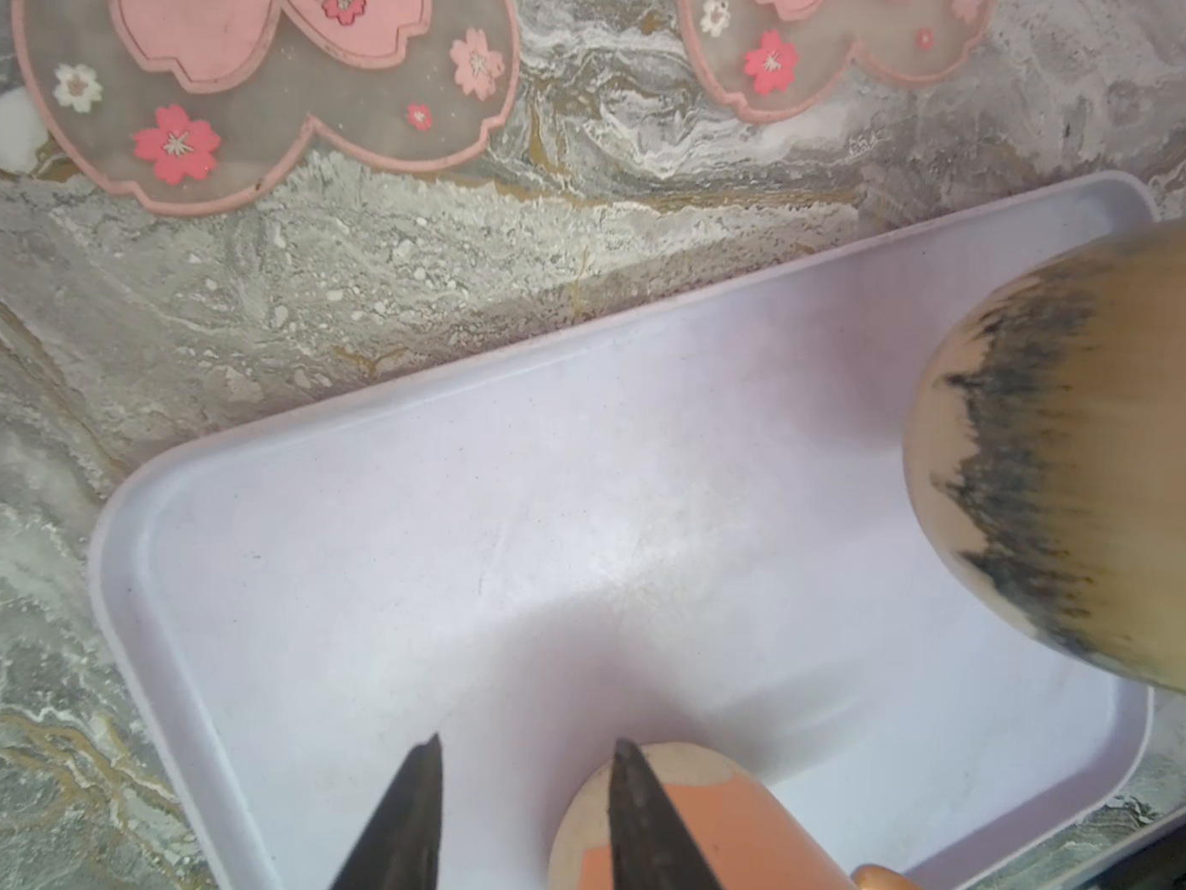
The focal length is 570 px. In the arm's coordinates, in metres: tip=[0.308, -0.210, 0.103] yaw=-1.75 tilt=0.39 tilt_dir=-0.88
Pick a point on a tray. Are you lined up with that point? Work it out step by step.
Tray: pixel (546, 548)
Going straight down, the gripper lands at: (445, 568)
Offset right in the image ~ 0.033 m
Offset up in the image ~ 0.004 m
Image right, in the arm's axes = (cos(yaw), sin(yaw)) = (cos(-1.75), sin(-1.75)) = (-0.178, -0.984)
Image up, in the arm's axes = (-sin(yaw), cos(yaw)) = (0.984, -0.178)
Move = offset right * image right + offset up * image up = 0.033 * (-0.178, -0.984) + 0.004 * (0.984, -0.178) = (-0.002, -0.033) m
Goal = tip + move = (0.308, -0.210) + (-0.002, -0.033) = (0.306, -0.243) m
Distance to move = sqrt((-0.002)**2 + (-0.033)**2) = 0.033 m
Lined up (within 0.02 m)? 0.033 >= 0.02, so no
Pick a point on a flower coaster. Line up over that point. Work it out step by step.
Flower coaster: pixel (196, 57)
Going straight down, the gripper lands at: (445, 568)
Offset right in the image ~ -0.059 m
Offset up in the image ~ 0.131 m
Image right, in the arm's axes = (cos(yaw), sin(yaw)) = (cos(-1.75), sin(-1.75)) = (-0.178, -0.984)
Image up, in the arm's axes = (-sin(yaw), cos(yaw)) = (0.984, -0.178)
Move = offset right * image right + offset up * image up = -0.059 * (-0.178, -0.984) + 0.131 * (0.984, -0.178) = (0.139, 0.035) m
Goal = tip + move = (0.308, -0.210) + (0.139, 0.035) = (0.447, -0.175) m
Distance to move = sqrt(0.139**2 + 0.035**2) = 0.143 m
Lined up before moving (within 0.02 m)? 0.143 >= 0.02, so no
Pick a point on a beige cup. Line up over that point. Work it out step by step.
Beige cup: pixel (1129, 424)
Going straight down, the gripper lands at: (445, 568)
Offset right in the image ~ 0.117 m
Offset up in the image ~ 0.052 m
Image right, in the arm's axes = (cos(yaw), sin(yaw)) = (cos(-1.75), sin(-1.75)) = (-0.178, -0.984)
Image up, in the arm's axes = (-sin(yaw), cos(yaw)) = (0.984, -0.178)
Move = offset right * image right + offset up * image up = 0.117 * (-0.178, -0.984) + 0.052 * (0.984, -0.178) = (0.030, -0.124) m
Goal = tip + move = (0.308, -0.210) + (0.030, -0.124) = (0.338, -0.334) m
Distance to move = sqrt(0.030**2 + (-0.124)**2) = 0.128 m
Lined up before moving (within 0.02 m)? 0.128 >= 0.02, so no
